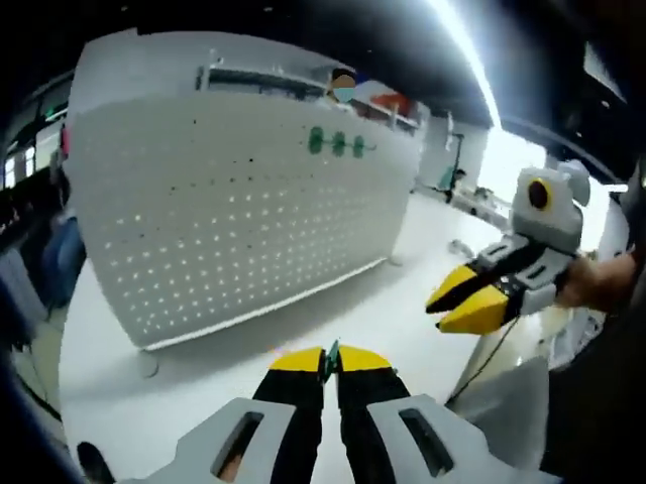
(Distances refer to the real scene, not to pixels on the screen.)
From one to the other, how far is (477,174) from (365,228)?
16.611 ft

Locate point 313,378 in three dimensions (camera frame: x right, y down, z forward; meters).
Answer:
(-0.005, 0.052, 0.073)

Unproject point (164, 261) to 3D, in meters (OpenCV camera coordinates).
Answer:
(-0.211, 0.020, 0.221)

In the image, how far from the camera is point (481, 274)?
12.7 centimetres

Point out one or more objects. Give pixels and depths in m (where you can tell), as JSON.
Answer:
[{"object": "pegboard", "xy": [232, 212], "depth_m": 0.266}, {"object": "small teal hook", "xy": [331, 353]}, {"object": "white table", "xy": [252, 338], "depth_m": 0.333}]

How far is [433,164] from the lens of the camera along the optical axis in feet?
14.336

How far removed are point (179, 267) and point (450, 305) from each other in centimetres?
30.9

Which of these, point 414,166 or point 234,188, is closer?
point 234,188

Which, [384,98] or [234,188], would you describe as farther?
[384,98]

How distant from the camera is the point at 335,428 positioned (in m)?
0.213

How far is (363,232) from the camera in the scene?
0.503 meters

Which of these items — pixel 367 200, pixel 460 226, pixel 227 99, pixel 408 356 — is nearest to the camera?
pixel 227 99

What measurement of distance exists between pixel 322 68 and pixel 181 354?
12.098 feet

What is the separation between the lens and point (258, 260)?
1.092ft

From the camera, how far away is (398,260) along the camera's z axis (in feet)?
2.169

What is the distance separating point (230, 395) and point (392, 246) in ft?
1.923

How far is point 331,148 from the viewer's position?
0.326 metres

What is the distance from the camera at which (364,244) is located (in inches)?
20.88
